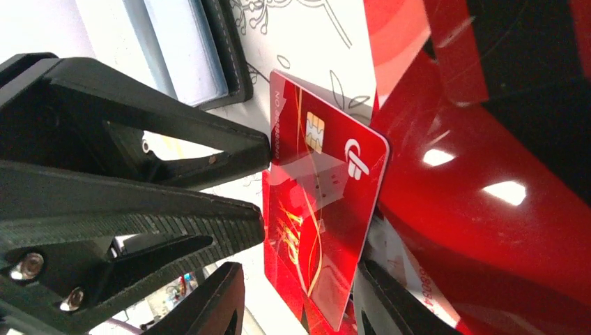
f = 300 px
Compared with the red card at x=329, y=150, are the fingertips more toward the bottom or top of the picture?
bottom
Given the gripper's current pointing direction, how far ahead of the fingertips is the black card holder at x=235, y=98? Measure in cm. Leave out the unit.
4.9
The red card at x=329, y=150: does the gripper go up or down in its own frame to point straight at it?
up
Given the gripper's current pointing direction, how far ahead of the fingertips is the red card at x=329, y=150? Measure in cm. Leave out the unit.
0.8
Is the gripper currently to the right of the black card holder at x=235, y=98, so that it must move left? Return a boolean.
true
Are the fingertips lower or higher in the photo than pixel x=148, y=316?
higher
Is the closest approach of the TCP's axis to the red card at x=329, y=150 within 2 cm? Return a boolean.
false
